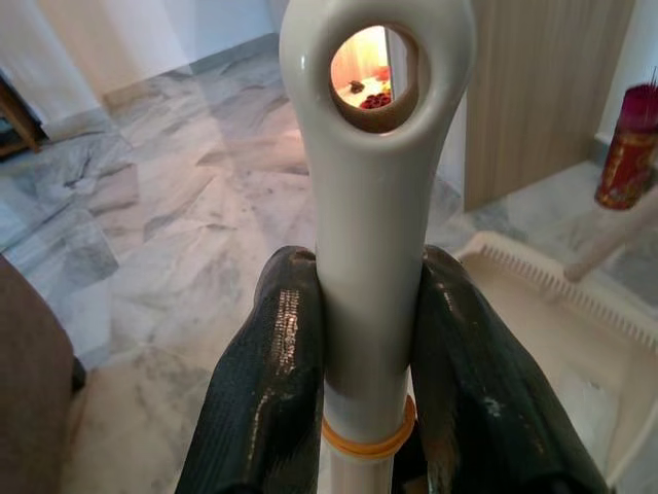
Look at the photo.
[request] I'm trying to figure out how much farther back the point at (457, 154) is than the point at (634, 298). Any idea? Roughly is fine. Write numbers in words.
[reply] Seventeen centimetres
[request] farther from camera: the point at (377, 306) or the point at (96, 466)?
[reply] The point at (96, 466)
[request] Distance of the point at (468, 197) from the lens? Roughly is fine. Write numbers in words.
[reply] One hundred ten centimetres
[request] what depth is the point at (626, 283) at
Roughly is fine. Write numbers in words.
[reply] Ninety centimetres
[request] How much distance separates the camera from the point at (151, 292)? Roughly is fine. Write numbers in words.
[reply] One hundred eighteen centimetres
[request] Estimate the real-world distance between the point at (468, 197) and the point at (151, 292). Roughly is fine. Write numbers in words.
[reply] Ninety-one centimetres
